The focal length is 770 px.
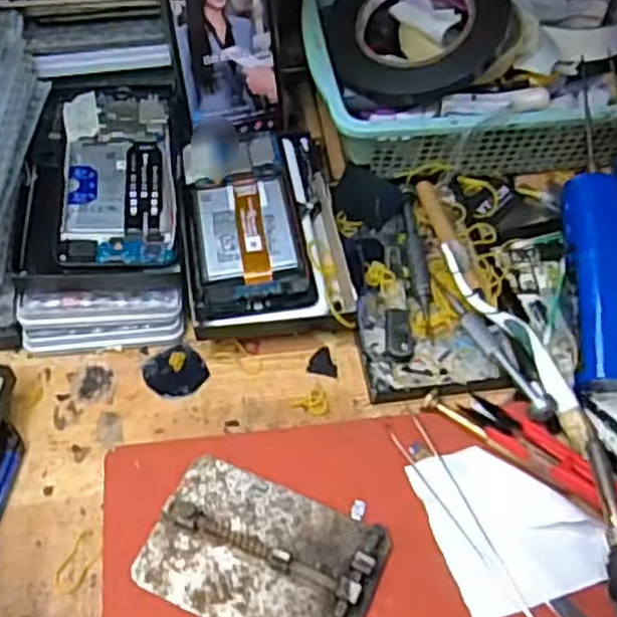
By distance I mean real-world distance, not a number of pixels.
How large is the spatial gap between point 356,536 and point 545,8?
0.423 metres

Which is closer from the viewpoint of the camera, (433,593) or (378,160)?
(433,593)

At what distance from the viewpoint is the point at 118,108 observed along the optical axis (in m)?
0.531

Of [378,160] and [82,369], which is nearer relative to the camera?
[82,369]

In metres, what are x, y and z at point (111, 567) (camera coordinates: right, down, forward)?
(-0.103, 0.135, 0.395)

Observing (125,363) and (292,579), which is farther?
(125,363)

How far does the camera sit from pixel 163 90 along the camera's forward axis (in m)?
0.548

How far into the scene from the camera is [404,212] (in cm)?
53.8

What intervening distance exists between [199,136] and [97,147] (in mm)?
75

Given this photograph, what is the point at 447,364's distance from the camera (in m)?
0.479

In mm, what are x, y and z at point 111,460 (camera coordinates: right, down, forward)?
(-112, 86, 429)

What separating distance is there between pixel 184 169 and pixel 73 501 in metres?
0.233

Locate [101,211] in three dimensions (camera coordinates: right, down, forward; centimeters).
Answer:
(-13.0, -6.1, 47.8)

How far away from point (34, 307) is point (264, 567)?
201 millimetres

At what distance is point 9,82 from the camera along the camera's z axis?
46.7cm

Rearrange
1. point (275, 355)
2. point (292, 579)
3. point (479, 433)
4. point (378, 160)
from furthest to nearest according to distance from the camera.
point (378, 160)
point (275, 355)
point (479, 433)
point (292, 579)

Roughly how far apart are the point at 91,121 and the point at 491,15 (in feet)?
0.918

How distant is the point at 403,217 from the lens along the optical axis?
53.6cm

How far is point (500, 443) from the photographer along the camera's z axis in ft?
1.426

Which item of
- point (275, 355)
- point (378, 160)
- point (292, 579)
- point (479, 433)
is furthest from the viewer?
point (378, 160)

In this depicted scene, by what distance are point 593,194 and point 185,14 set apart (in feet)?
0.936

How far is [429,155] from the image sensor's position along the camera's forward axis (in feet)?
1.763

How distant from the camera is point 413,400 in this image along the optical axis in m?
0.458
